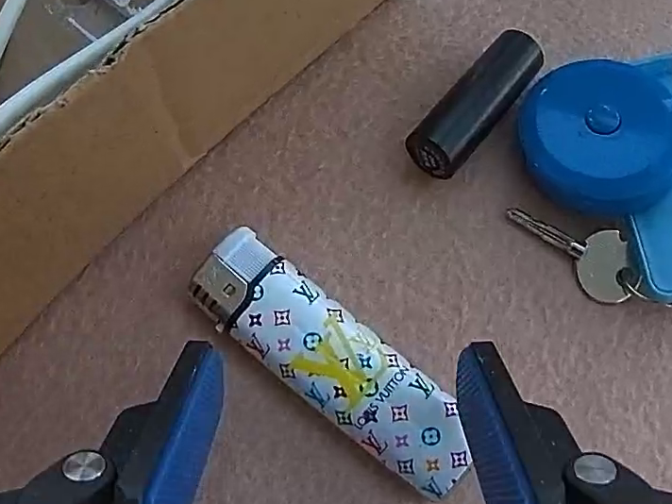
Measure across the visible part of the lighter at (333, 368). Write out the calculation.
Physical size ≈ 2.3 cm
Endpoints: (306, 403), (368, 327)
Size in the image = √((368 − 306)² + (403 − 327)²) = 98 px
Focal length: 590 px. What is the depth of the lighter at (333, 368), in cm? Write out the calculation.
Distance = focal length × physical size / size in the image = 590 × 2.3 / 98 = 13.8 cm
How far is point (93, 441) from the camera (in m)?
0.13
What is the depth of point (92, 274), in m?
0.15
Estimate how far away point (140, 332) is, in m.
0.14
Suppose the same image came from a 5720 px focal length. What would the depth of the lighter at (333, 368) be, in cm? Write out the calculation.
Distance = focal length × physical size / size in the image = 5720 × 2.3 / 98 = 134.2 cm
